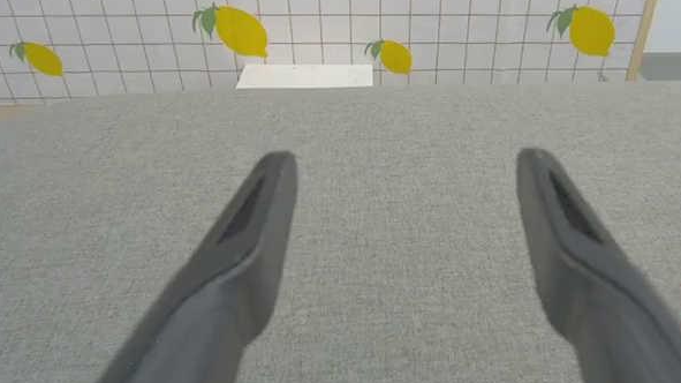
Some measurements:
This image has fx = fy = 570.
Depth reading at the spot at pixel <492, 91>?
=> 42.6 cm
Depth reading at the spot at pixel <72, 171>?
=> 37.4 cm
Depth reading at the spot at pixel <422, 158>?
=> 35.5 cm
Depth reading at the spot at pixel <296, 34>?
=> 89.7 cm
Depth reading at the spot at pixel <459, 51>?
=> 90.4 cm
